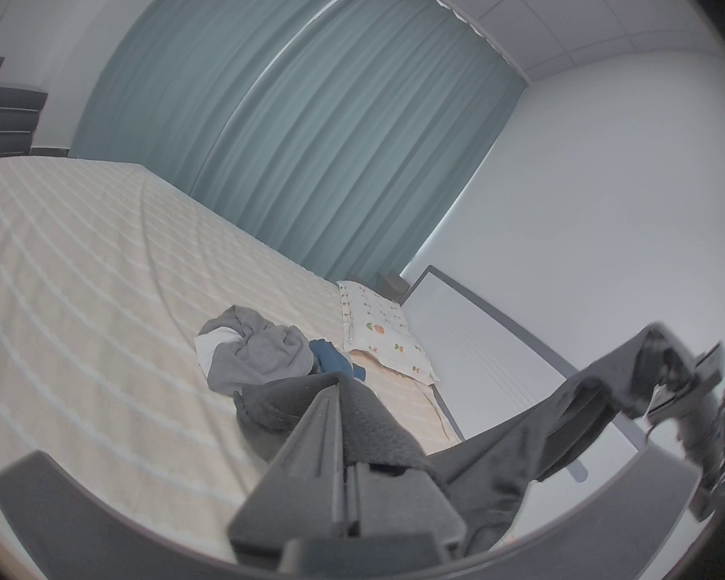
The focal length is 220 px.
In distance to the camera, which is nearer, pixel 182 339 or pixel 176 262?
pixel 182 339

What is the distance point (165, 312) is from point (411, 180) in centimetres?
163.8

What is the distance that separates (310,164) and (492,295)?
1.349m

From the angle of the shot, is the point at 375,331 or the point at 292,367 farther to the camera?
the point at 375,331

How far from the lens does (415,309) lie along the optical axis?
52.74 inches

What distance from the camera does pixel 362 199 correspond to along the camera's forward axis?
1.502 m

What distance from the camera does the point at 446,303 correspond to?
3.763 ft

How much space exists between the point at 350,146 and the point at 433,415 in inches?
63.01

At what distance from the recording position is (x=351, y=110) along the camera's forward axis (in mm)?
1232

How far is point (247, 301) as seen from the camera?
24.80 inches

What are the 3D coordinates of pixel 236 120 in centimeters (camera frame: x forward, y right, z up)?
(110.5, -83.7, 114.8)

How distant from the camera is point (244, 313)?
0.475 m

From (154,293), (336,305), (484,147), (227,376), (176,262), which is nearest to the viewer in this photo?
(227,376)

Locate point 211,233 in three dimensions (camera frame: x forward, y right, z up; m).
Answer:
(0.827, -0.666, 0.246)

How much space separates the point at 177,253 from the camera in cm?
55.3

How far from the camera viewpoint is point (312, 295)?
3.320ft

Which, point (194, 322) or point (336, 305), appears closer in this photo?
point (194, 322)

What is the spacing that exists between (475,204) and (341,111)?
3.667 ft

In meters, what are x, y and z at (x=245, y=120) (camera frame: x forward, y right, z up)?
(1.120, -0.777, 1.144)

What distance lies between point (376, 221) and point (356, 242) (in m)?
0.219

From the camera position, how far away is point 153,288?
1.264ft

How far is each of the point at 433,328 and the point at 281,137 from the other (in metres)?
1.527

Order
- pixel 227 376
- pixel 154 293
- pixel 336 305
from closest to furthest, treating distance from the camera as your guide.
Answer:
pixel 227 376 < pixel 154 293 < pixel 336 305
